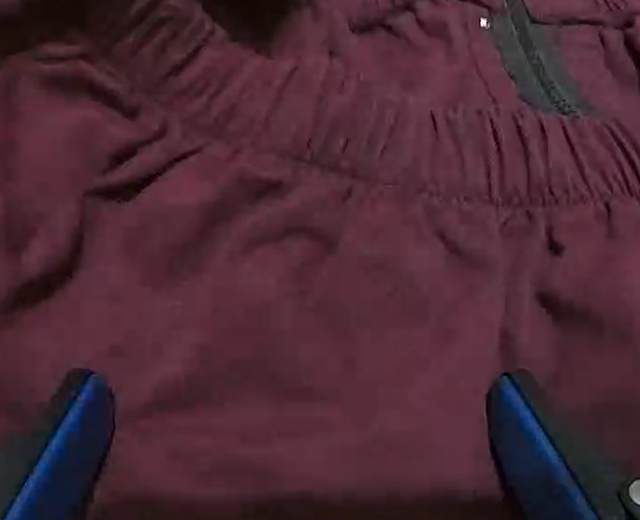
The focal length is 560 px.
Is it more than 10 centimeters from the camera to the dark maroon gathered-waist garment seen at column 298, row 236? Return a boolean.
True
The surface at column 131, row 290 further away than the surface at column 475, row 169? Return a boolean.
False
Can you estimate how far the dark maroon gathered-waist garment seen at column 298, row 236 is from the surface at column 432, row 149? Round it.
Close to 4 centimeters.
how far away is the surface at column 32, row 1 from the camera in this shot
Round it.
Its depth is about 13 centimeters.
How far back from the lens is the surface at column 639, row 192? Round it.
Looks like 15 centimeters.
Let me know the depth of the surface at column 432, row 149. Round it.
It's 15 centimeters away.
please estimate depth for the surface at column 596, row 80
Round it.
The camera is 19 centimeters from the surface at column 596, row 80.
